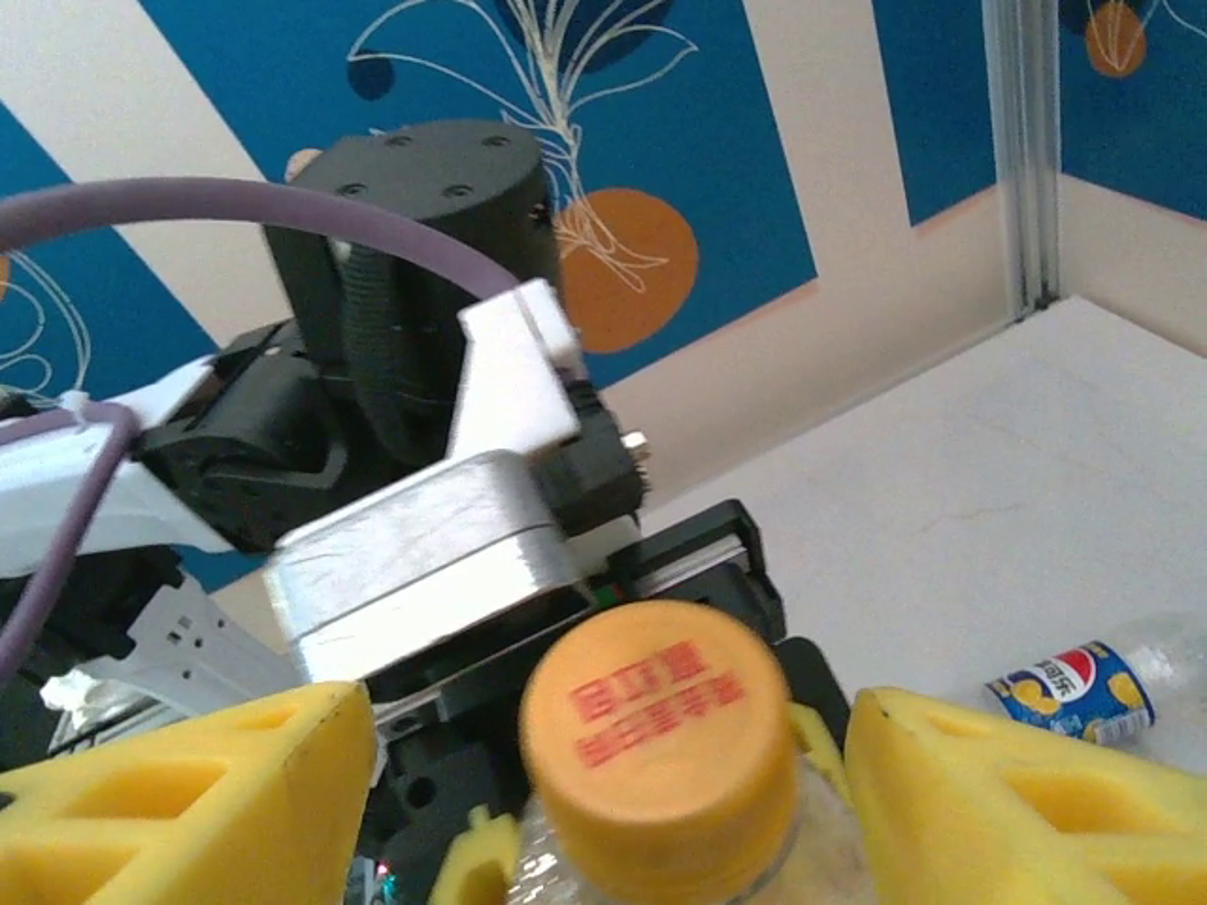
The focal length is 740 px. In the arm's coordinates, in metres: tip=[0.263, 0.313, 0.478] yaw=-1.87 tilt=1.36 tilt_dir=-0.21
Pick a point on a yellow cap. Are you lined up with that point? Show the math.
Yellow cap: pixel (655, 730)
Where the gripper would land if lowered vertically: (610, 717)
Offset right in the image ≈ 0.010 m
Offset up in the image ≈ -0.012 m
Image right, in the arm's axes = (cos(yaw), sin(yaw)) = (cos(-1.87), sin(-1.87)) = (-0.295, -0.956)
Image up, in the arm's axes = (-sin(yaw), cos(yaw)) = (0.956, -0.295)
Move = offset right · image right + offset up · image up = 0.010 · (-0.295, -0.956) + (-0.012) · (0.956, -0.295) = (-0.014, -0.006) m
Target = tip + move = (0.263, 0.313) + (-0.014, -0.006) = (0.249, 0.307) m
Distance to move = √((-0.014)² + (-0.006)²) = 0.015 m
Lined up (within 0.02 m)? 0.015 < 0.02, so yes
